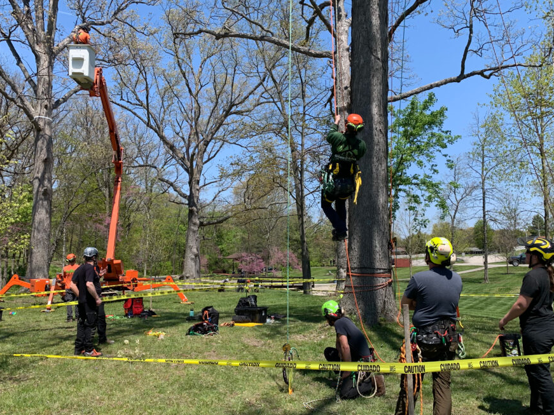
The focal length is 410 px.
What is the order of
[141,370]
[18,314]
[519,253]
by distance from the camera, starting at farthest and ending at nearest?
[519,253] > [18,314] > [141,370]

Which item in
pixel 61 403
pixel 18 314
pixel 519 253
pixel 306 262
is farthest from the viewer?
pixel 519 253

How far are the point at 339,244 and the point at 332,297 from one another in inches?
291

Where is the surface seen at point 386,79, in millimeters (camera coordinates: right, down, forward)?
(2528, -2963, 9534)

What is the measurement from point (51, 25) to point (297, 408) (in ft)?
65.4

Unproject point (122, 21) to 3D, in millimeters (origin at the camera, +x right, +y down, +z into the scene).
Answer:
(-7303, -8815, 19716)

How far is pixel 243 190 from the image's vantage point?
33292mm

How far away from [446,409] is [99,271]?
11.0 metres

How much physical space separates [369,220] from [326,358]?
367 centimetres

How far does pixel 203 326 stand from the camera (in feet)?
32.6

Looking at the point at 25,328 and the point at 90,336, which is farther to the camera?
the point at 25,328

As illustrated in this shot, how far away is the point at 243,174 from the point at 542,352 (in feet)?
73.7

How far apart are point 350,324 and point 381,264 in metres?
3.53

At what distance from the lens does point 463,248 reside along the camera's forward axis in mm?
47189

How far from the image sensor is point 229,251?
54297 mm

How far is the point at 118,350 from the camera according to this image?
838 centimetres

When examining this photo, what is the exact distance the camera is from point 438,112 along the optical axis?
1142 inches

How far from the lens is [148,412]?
5193 millimetres

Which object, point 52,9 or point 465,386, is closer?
point 465,386

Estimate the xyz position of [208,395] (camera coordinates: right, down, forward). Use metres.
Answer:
(-0.95, 2.63, 5.78)

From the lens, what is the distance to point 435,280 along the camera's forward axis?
4.16 meters

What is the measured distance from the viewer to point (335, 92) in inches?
247

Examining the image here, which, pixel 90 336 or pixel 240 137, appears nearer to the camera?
pixel 90 336
